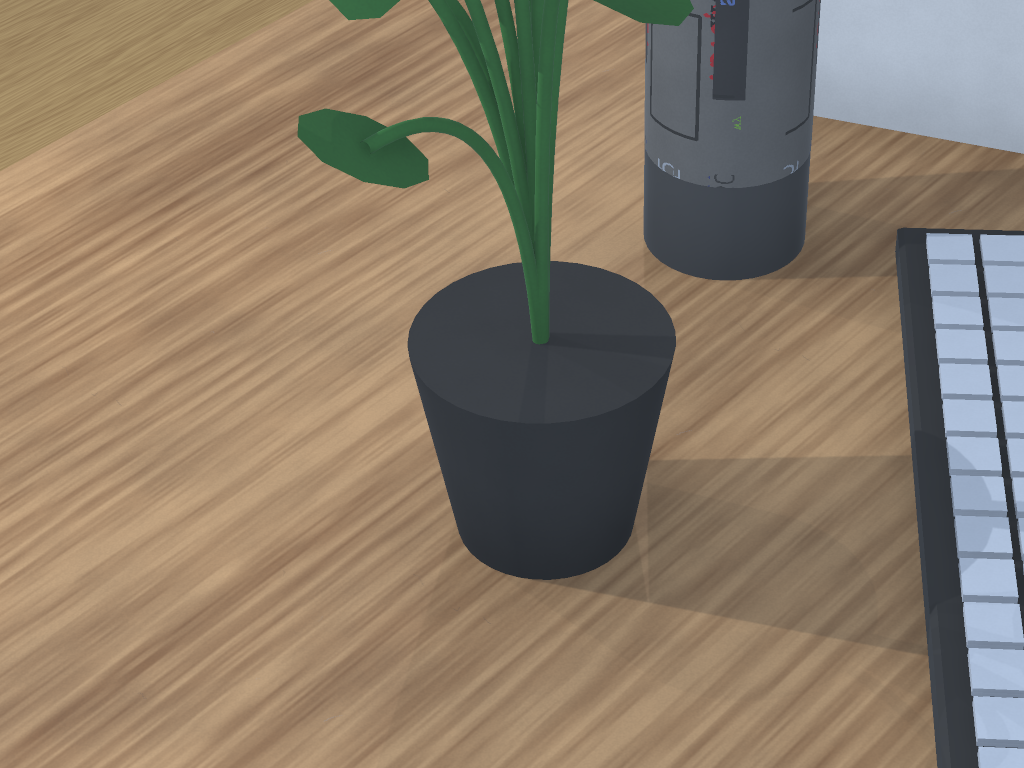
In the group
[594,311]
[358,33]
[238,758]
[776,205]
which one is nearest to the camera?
[238,758]

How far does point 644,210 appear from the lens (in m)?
0.840

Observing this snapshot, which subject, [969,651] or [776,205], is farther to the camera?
[776,205]

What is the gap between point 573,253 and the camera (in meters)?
0.842

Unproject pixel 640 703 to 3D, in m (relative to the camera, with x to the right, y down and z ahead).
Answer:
(0.037, 0.093, 0.663)

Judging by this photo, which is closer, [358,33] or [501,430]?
[501,430]

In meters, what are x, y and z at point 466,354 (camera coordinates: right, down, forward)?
(-0.013, -0.009, 0.677)

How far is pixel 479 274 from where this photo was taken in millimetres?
708

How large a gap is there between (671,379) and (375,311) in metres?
0.112

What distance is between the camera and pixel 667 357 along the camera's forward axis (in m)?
0.673

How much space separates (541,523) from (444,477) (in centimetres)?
3.7

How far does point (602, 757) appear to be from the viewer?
0.647m

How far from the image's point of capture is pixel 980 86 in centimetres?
87.6

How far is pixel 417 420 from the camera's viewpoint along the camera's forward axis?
2.518 feet

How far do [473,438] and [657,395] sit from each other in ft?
0.183

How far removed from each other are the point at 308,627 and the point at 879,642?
0.563 ft

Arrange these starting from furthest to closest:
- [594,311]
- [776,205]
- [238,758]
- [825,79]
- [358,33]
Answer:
[358,33], [825,79], [776,205], [594,311], [238,758]

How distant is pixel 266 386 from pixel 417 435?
0.196ft

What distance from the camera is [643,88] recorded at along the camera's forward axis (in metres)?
0.932

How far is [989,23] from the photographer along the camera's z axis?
2.818 ft

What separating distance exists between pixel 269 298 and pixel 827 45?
0.798 feet

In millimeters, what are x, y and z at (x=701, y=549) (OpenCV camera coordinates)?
(59, 52, 714)
